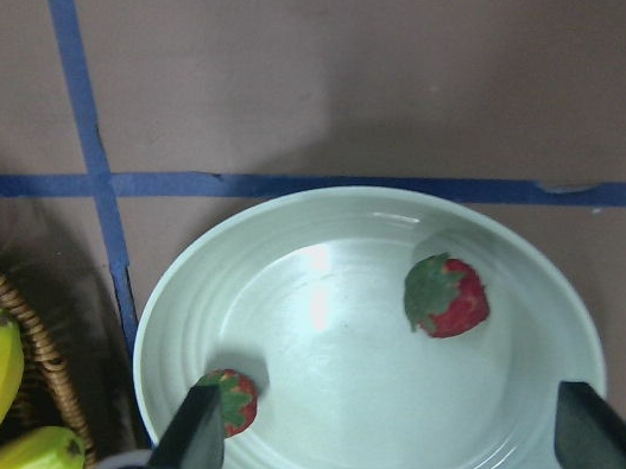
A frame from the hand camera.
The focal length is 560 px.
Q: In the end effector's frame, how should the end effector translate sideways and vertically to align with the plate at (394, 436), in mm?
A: Move the gripper 9 millimetres to the right and 65 millimetres down.
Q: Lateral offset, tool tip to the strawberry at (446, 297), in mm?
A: Looks like 23 millimetres to the right.
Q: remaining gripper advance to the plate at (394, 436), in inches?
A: The plate at (394, 436) is 3.6 inches ahead.
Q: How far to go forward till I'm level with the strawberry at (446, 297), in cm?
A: 4.8 centimetres or so.
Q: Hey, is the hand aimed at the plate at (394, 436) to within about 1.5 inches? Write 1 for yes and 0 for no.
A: 0
